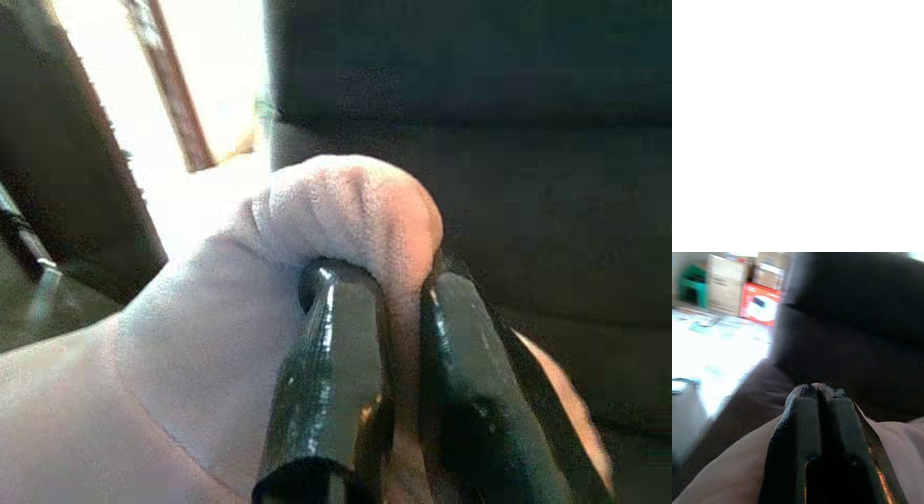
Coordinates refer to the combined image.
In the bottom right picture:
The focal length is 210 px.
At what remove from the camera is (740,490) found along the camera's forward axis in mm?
65

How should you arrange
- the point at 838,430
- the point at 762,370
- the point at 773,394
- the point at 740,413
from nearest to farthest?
the point at 838,430
the point at 740,413
the point at 773,394
the point at 762,370

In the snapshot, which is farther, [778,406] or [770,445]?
[778,406]

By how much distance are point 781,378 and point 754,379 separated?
7.8 cm

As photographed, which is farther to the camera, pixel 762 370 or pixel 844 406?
pixel 762 370

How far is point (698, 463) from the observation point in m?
0.34

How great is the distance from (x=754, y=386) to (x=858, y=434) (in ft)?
1.68

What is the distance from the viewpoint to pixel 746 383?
57.0 cm

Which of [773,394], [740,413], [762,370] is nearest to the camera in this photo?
[740,413]

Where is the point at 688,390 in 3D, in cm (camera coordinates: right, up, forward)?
(-48.5, -5.4, 94.2)

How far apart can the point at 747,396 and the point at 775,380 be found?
10.7 cm

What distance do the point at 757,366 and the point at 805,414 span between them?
1.997 feet

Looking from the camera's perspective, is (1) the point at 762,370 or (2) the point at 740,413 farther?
(1) the point at 762,370

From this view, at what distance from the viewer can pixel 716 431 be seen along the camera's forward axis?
40.3cm

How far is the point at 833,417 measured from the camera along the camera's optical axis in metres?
0.07

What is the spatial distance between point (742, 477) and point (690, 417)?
2.900 feet

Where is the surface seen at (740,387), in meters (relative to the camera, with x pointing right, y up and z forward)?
(-0.153, -0.024, 0.560)

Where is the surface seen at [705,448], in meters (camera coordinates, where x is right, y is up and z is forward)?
(-0.160, -0.122, 0.366)

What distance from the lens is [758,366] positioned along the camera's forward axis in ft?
2.17

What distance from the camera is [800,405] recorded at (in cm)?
7.0

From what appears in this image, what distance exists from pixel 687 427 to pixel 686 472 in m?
0.54

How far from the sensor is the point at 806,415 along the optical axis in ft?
0.22

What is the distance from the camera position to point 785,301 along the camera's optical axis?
62.8 centimetres
